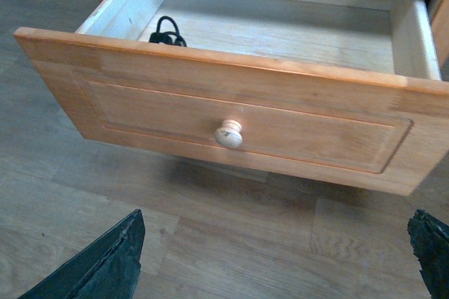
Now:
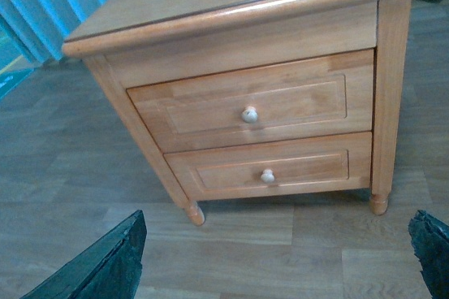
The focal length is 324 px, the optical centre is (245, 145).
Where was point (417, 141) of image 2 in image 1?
hidden
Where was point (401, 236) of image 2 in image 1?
[380, 196]
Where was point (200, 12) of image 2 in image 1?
out of view
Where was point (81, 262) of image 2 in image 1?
on the gripper
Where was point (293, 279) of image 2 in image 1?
[260, 218]
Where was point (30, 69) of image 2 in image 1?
out of view
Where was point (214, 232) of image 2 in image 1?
hidden
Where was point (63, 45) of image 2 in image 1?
out of view
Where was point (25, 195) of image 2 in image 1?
out of view
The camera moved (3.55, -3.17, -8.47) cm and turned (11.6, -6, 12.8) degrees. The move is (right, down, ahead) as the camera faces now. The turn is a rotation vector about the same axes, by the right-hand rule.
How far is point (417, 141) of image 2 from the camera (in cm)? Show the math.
Match in image 1: hidden, so can't triangulate
Depth by eye: about 80.2 cm
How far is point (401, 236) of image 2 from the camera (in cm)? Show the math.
Match in image 1: (380, 196)
Lens distortion: small
With the camera's turn undone = (380, 196) rotated by (-11.6, 6, -12.8) degrees = (446, 231)
Shift in x = 446 - 401 = 45 px
Pixels from centre = 446 - 245 = 201 px
Depth = (focal length * move right - pixels from centre * move ahead) / shift = (324 * 3.55 - 201 * (-8.47)) / 45 = (1150.2 - (-1702.47)) / 45 = 2852.67 / 45 = 63.4 cm
